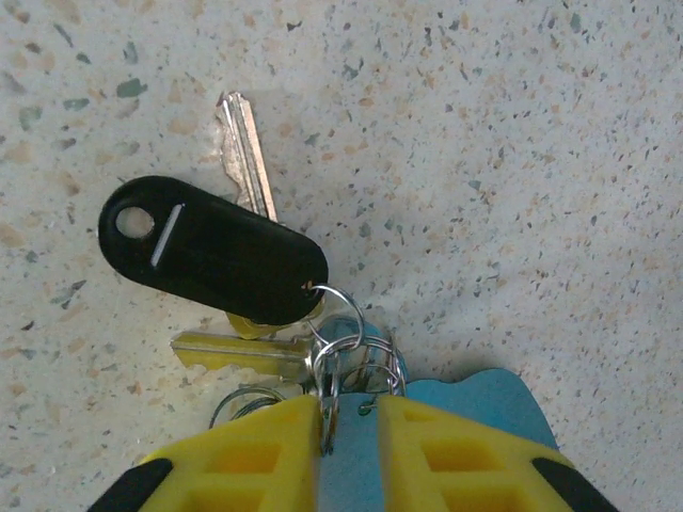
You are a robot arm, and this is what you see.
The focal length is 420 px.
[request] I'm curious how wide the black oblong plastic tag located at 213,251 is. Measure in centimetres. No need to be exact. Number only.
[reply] 2
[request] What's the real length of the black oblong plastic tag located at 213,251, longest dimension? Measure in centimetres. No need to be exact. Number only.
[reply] 4
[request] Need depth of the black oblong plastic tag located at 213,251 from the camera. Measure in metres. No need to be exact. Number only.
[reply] 0.08
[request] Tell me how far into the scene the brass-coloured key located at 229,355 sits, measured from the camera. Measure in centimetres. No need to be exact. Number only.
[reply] 10
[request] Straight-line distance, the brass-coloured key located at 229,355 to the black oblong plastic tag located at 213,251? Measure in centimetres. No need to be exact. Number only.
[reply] 3
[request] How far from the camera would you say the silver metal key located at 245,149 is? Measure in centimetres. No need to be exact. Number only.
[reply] 9
